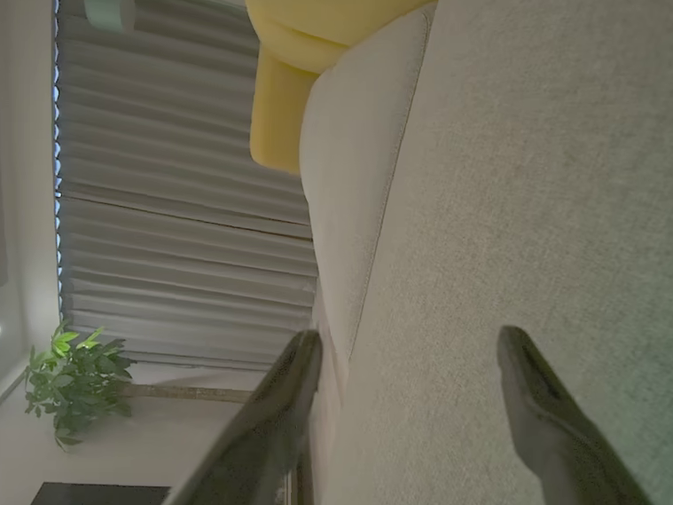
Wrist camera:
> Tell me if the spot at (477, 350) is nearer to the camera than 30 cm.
yes
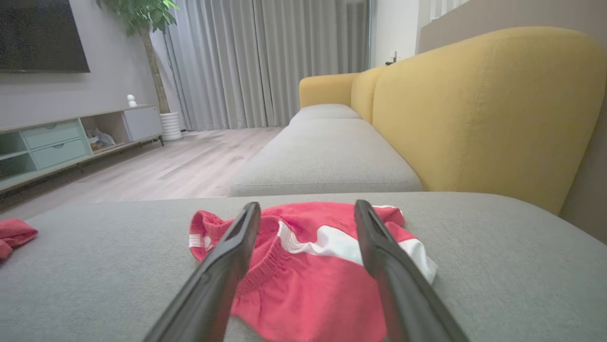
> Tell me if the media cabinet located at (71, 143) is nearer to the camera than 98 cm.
no
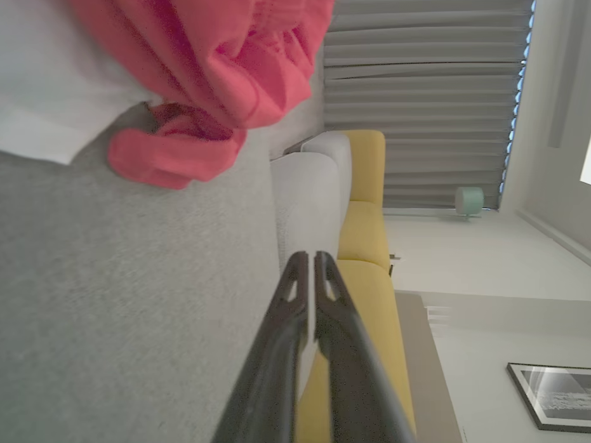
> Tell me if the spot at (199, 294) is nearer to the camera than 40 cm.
yes
